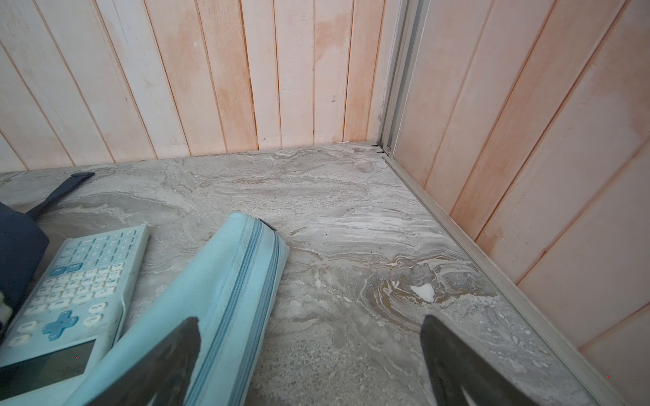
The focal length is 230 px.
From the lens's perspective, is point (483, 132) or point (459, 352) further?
point (483, 132)

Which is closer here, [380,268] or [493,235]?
[380,268]

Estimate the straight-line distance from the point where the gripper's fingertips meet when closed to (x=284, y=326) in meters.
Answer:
0.12

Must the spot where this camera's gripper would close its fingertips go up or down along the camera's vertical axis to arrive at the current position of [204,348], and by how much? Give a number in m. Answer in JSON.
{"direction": "down", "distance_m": 0.037}

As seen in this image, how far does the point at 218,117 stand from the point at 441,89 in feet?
1.30

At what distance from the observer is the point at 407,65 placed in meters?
0.42

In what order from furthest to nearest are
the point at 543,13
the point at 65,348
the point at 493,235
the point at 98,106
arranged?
the point at 98,106, the point at 493,235, the point at 543,13, the point at 65,348

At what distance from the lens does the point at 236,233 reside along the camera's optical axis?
203mm

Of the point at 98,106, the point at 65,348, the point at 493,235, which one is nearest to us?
the point at 65,348

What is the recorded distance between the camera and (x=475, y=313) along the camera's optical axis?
205 mm

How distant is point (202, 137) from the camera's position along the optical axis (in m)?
0.46

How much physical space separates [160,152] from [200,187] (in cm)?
18.2

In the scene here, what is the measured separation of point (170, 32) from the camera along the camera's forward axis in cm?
36.5

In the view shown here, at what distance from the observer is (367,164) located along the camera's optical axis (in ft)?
1.33

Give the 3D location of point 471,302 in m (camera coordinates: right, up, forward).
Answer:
(0.151, -0.091, 0.212)

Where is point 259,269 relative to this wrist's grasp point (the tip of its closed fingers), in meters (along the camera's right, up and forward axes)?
(-0.040, -0.004, 0.093)

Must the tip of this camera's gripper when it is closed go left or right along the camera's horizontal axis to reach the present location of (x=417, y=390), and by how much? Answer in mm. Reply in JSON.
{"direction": "right", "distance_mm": 79}

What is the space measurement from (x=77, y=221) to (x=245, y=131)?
0.29 m

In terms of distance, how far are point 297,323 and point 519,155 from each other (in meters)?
0.30

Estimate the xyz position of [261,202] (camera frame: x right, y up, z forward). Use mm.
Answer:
(-68, -6, 322)

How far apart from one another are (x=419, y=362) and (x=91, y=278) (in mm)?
296

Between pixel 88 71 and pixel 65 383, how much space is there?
0.43 metres

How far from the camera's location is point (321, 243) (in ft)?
0.87

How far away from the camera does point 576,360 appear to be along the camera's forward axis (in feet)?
0.59

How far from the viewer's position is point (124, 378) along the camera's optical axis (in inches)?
2.54

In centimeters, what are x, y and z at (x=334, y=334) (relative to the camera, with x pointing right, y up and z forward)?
(2.1, -10.7, 19.1)
